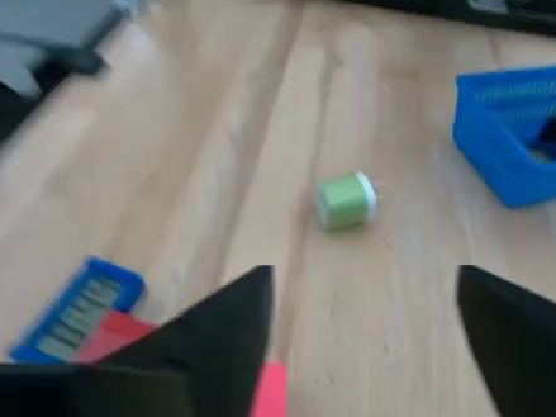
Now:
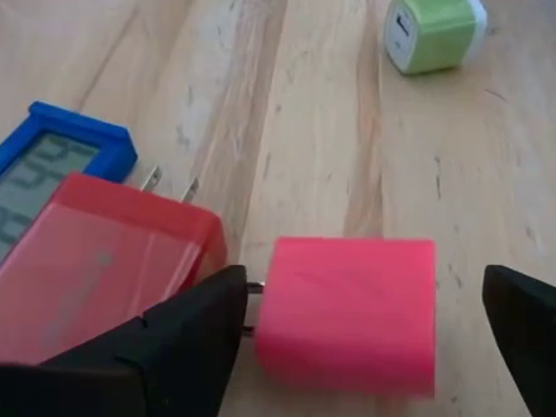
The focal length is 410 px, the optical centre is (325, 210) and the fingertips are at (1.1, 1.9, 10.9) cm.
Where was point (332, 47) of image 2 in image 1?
[280, 207]
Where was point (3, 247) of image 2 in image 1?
[67, 349]
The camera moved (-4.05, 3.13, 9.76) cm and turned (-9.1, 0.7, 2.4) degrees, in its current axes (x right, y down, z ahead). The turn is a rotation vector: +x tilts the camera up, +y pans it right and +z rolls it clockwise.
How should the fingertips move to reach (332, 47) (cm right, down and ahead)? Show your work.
In image 1: (280, 207)
Lens distortion: small
Without the rotation = (280, 207) rotated by (9.1, -0.7, -2.4) degrees = (273, 143)
Shift in y = 143 − 47 = 96 px
Pixels from centre = 143 − 210 = -67 px
Depth = (focal length × move down − pixels from centre × move ahead) ÷ shift = (410 × 3.13 − (-67) × 9.76) ÷ 96 = (1283.3 − (-653.92)) ÷ 96 = 1937.22 ÷ 96 = 20.2 cm
Right of the camera = (x − centre x) × depth ÷ focal length = (332 − 325) × 20.2 ÷ 410 = 0.3 cm
Down from the camera = (y − centre y) × depth ÷ focal length = (47 − 210) × 20.2 ÷ 410 = -8.0 cm
From the fingertips = (right, down, depth) − fingertips = (0.3, -8.0, 20.2) − (1.1, 1.9, 10.9) = (-0.8, -9.9, 9.3) cm
Is that point where the fingertips would close? no
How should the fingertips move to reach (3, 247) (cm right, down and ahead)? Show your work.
In image 1: (67, 349)
Lens distortion: small
Without the rotation = (67, 349) rotated by (9.1, -0.7, -2.4) degrees = (75, 291)
Shift in x = 75 − 3 = 72 px
Pixels from centre = 75 − 325 = -250 px
Depth = (focal length × move right − pixels from centre × move ahead) ÷ shift = (410 × (-4.05) − (-250) × 9.76) ÷ 72 = (-1660.5 − (-2440)) ÷ 72 = 779.5 ÷ 72 = 10.8 cm
Right of the camera = (x − centre x) × depth ÷ focal length = (3 − 325) × 10.8 ÷ 410 = -8.5 cm
Down from the camera = (y − centre y) × depth ÷ focal length = (247 − 210) × 10.8 ÷ 410 = 1.0 cm
From the fingertips = (right, down, depth) − fingertips = (-8.5, 1.0, 10.8) − (1.1, 1.9, 10.9) = (-9.6, -0.9, -0.1) cm
Is that point where the fingertips would close? no
